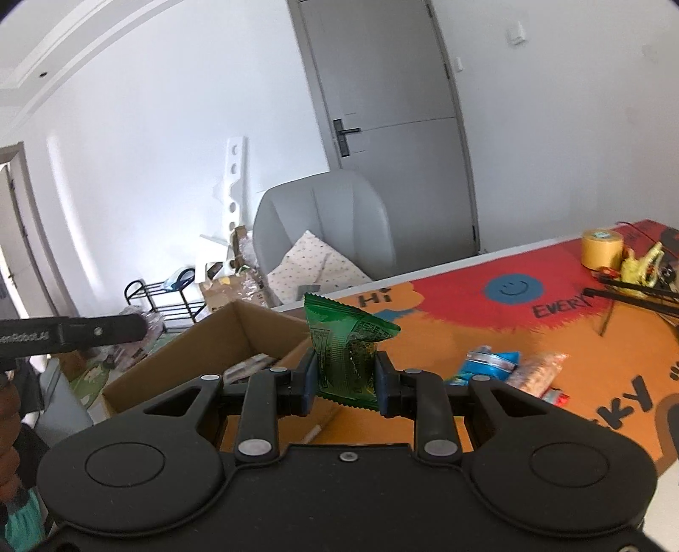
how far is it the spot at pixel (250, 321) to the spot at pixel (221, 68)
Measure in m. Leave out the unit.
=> 1.92
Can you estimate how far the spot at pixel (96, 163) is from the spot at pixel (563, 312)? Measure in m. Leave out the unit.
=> 2.69
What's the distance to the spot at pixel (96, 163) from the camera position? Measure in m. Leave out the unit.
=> 1.67
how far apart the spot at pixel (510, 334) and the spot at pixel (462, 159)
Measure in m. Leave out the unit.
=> 1.79
